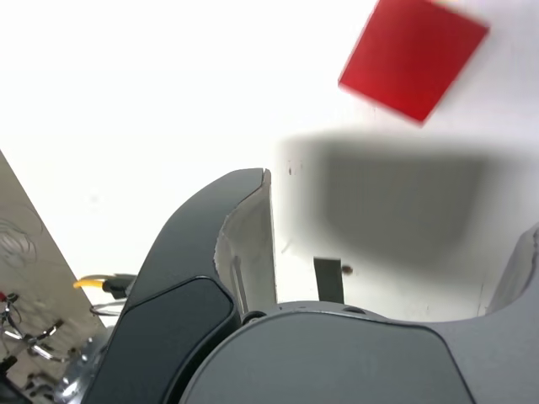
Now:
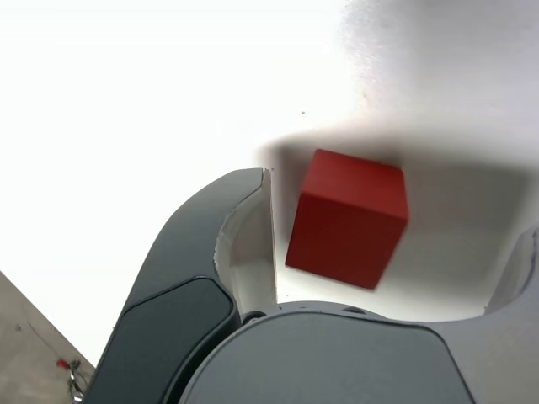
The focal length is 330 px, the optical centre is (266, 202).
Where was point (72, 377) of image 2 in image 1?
[7, 310]
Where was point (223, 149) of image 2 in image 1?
out of view
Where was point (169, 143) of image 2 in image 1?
out of view
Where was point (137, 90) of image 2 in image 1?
out of view
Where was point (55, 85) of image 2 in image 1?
out of view
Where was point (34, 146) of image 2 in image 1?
out of view
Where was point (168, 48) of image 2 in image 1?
out of view
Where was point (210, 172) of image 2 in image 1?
out of view
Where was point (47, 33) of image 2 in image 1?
out of view
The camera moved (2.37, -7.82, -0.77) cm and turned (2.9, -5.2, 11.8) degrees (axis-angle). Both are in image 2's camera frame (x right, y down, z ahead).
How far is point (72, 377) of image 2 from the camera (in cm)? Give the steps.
In image 1: (7, 310)
Lens distortion: small
Corrected for the turn = (7, 310) rotated by (-2.9, 5.2, -11.8) degrees = (75, 368)
Parallax in y = 368 − 377 = -9 px, too small to triangulate
Depth ≈ 226.4 cm
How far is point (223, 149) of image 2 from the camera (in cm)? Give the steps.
In image 1: out of view, so can't triangulate
Depth ≈ 16.8 cm
